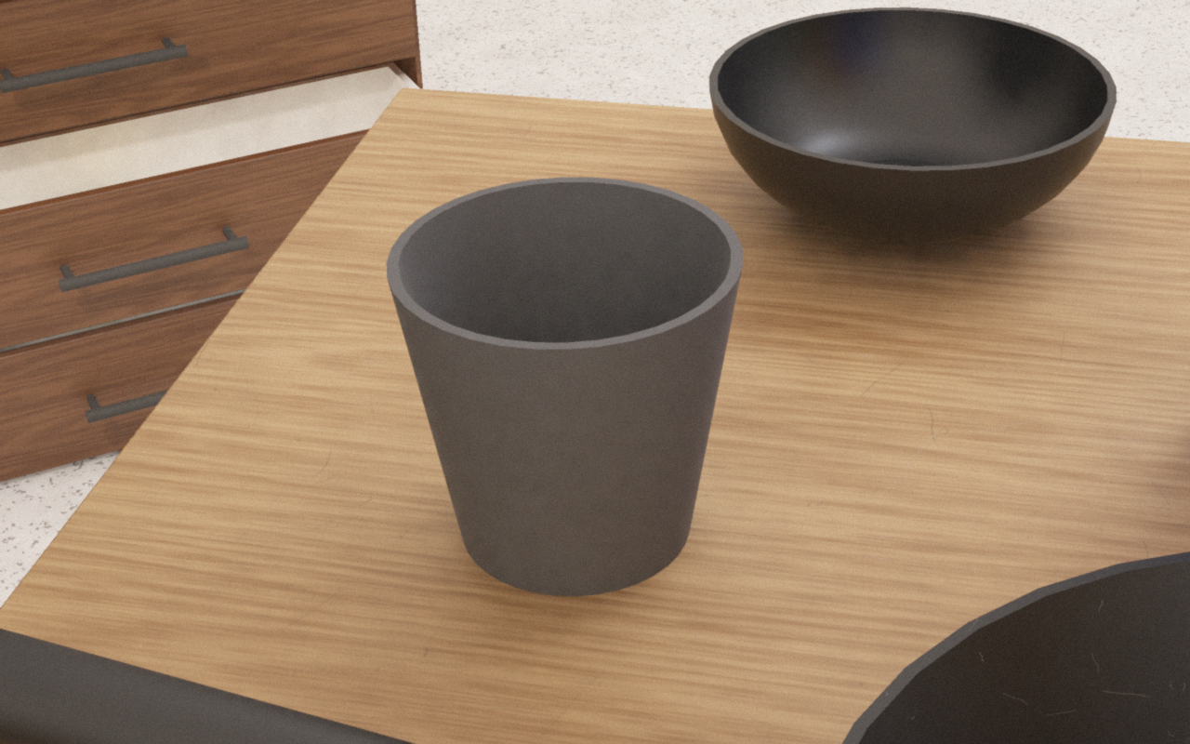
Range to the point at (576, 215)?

approx. 51.6 centimetres

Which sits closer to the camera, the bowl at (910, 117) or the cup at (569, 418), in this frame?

the cup

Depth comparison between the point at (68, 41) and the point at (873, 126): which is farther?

the point at (68, 41)

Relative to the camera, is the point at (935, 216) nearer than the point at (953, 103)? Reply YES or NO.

YES

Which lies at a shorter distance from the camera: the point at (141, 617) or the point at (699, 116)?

the point at (141, 617)

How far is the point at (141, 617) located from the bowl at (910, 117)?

approx. 35.8 centimetres

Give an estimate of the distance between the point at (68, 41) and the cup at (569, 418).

approx. 132.2 centimetres

